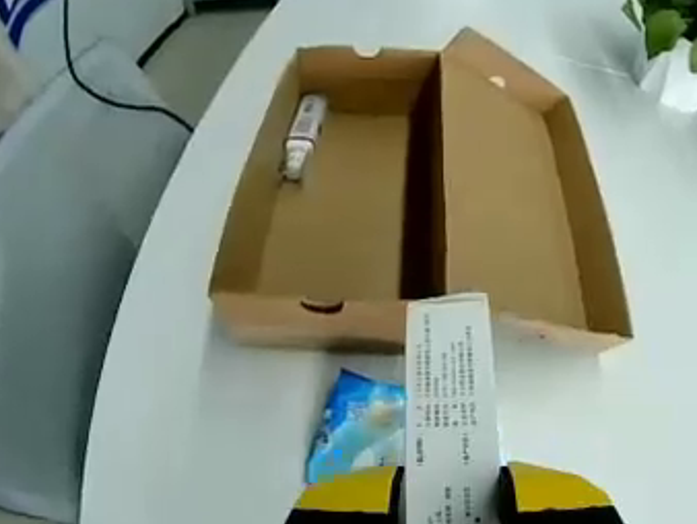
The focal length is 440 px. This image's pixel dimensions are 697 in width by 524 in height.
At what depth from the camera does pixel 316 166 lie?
1.447 feet

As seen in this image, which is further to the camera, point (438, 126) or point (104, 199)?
point (104, 199)

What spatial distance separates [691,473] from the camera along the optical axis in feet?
0.811

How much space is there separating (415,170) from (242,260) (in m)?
0.201

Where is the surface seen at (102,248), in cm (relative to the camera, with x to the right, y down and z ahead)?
(-25.5, -1.5, 39.2)

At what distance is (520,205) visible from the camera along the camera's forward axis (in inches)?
13.69

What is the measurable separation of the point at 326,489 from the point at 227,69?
2131 mm

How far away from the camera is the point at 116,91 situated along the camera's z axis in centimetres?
39.1

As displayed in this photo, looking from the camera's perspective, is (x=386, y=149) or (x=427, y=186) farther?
(x=386, y=149)

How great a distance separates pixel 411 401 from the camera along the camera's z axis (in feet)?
0.407

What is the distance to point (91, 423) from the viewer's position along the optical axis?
31.4cm

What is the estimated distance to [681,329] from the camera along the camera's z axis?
1.047 ft

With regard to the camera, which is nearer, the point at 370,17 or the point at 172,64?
the point at 370,17

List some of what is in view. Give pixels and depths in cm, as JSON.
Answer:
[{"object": "open shoe box", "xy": [411, 194], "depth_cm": 41.4}, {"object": "blue packet", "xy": [355, 426], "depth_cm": 27.0}, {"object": "carton", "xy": [454, 479], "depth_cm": 10.6}]

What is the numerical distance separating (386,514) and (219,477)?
257mm

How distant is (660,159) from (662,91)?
0.155 metres

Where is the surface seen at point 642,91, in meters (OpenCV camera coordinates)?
(0.438, -0.276, 0.522)

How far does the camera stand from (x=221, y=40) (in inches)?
81.45
